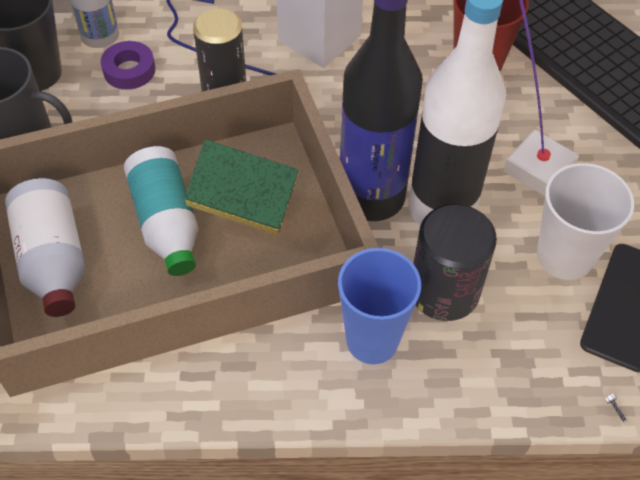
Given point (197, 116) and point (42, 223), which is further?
point (197, 116)

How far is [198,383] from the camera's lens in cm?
91.5

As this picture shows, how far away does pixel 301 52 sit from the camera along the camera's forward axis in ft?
3.798

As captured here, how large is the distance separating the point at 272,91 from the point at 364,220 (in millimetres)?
209

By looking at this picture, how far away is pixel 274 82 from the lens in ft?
3.400

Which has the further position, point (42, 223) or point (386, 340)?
point (42, 223)

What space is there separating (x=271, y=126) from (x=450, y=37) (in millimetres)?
271

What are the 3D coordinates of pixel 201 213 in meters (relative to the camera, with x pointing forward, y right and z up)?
(1.024, -0.130, 0.029)

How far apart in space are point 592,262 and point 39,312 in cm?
56.9

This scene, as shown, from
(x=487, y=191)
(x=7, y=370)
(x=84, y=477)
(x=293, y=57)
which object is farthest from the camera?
(x=84, y=477)

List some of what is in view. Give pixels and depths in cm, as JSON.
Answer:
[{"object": "cup", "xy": [585, 209], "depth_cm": 98.0}, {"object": "mug", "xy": [26, 101], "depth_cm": 99.2}]

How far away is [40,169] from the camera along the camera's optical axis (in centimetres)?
102.4

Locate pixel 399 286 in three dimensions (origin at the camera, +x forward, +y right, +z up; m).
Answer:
(0.894, 0.076, -0.045)

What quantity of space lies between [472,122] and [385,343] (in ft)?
0.730

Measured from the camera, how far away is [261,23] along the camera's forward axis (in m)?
1.194

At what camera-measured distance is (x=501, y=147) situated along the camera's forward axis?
1085mm

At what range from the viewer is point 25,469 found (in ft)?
5.683

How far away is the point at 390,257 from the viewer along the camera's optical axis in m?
0.872
